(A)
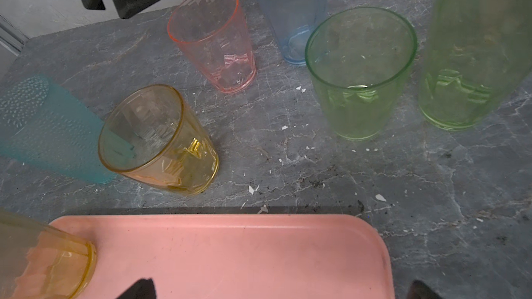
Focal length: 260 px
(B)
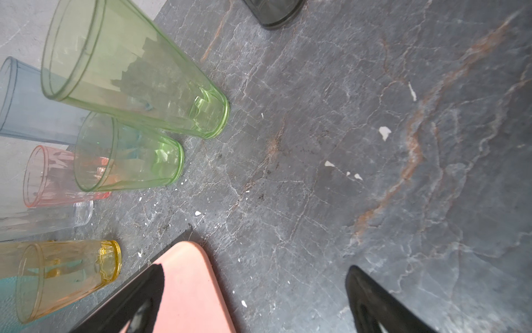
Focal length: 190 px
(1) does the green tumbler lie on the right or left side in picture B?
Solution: left
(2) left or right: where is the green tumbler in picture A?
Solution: right
